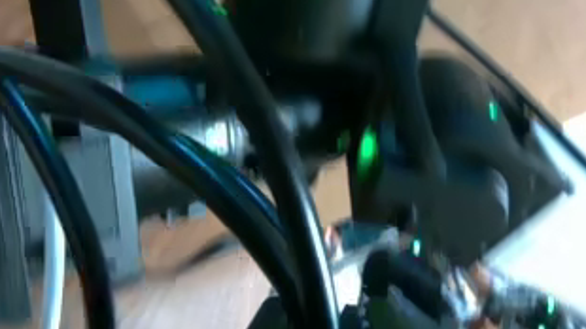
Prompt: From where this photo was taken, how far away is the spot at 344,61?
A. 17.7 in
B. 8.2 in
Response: B

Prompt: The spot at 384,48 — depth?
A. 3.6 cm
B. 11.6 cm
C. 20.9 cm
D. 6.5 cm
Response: C

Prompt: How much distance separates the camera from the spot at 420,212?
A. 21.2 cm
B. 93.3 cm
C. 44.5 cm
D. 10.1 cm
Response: A

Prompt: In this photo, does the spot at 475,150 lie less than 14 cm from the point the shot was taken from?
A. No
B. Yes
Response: A

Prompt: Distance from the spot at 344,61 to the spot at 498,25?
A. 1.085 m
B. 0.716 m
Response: B

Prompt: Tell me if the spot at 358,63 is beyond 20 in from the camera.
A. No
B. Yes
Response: A

